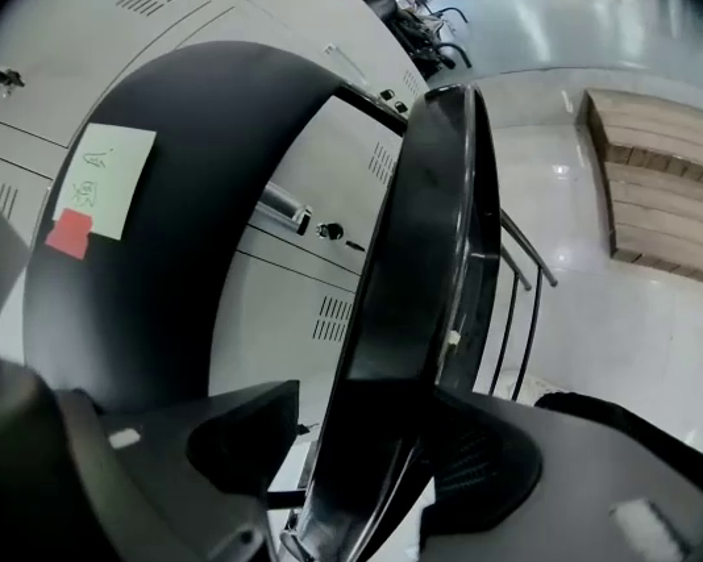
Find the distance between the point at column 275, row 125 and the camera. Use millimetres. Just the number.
146
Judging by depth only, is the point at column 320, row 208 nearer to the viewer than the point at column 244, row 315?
no
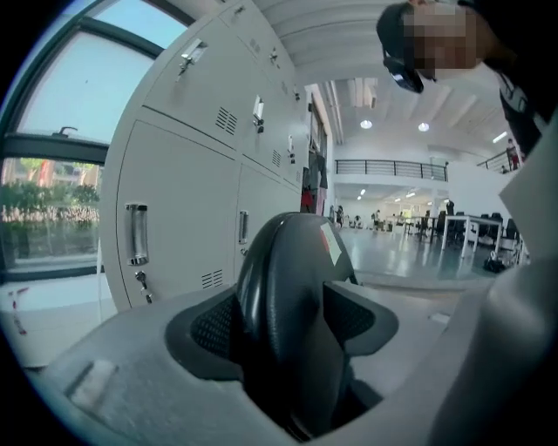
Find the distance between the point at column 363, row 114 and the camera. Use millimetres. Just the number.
4643
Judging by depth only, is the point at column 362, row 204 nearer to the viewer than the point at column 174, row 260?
no
